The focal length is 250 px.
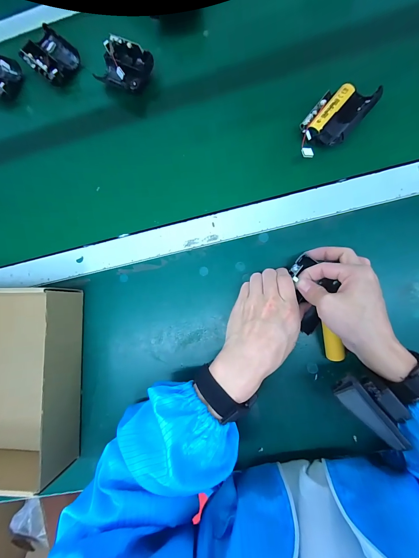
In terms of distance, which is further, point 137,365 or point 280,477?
point 137,365

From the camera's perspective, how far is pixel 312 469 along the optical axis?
27.5cm

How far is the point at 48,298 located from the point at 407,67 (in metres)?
1.12

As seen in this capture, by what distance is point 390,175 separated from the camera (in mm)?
332

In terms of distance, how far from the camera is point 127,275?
14.68 inches

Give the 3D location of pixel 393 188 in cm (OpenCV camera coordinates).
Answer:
(24.0, -11.7, 33.1)

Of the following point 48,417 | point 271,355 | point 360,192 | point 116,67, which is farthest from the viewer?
point 116,67

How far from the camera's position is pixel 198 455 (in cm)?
25.0

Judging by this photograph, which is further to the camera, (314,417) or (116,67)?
(116,67)

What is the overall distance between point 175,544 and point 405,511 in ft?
0.65

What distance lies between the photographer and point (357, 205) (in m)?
0.34

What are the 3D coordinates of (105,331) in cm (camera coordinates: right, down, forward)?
(-15.3, 7.8, 37.5)

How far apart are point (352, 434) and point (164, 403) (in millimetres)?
237

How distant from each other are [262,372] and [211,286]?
0.14 metres

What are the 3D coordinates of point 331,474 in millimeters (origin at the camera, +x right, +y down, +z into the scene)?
(125, 202, 262)

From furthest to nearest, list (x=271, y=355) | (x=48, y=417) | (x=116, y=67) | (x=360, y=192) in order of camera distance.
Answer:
(x=116, y=67) → (x=360, y=192) → (x=48, y=417) → (x=271, y=355)

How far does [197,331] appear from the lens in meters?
0.35

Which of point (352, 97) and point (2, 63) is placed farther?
point (2, 63)

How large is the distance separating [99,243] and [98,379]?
0.20 m

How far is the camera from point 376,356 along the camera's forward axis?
0.24 m

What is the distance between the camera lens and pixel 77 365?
1.174ft

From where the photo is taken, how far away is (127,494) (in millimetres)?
239

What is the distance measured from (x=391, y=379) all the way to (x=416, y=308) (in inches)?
5.20
